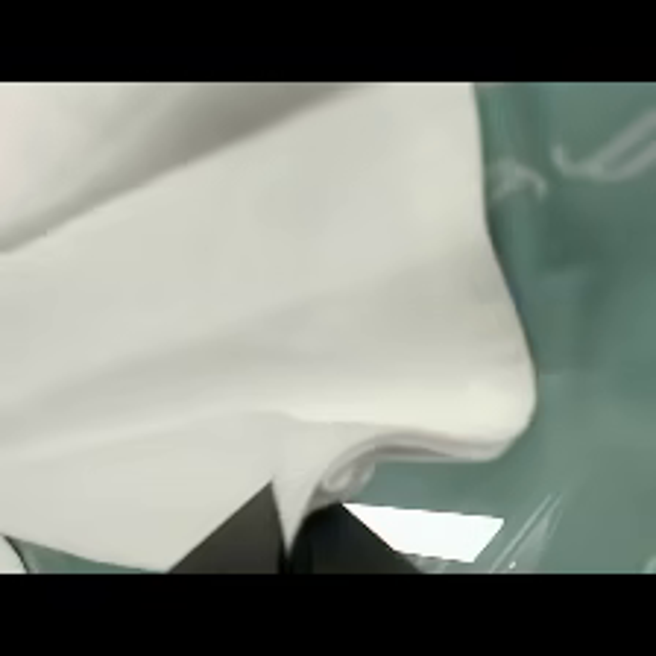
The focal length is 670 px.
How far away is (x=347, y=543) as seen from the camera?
14.5cm

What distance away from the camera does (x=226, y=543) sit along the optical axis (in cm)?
14.3

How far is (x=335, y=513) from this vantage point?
163mm

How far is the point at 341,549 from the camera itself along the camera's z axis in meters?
0.142

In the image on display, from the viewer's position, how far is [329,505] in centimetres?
16.8

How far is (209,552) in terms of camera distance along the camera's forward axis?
14.0cm
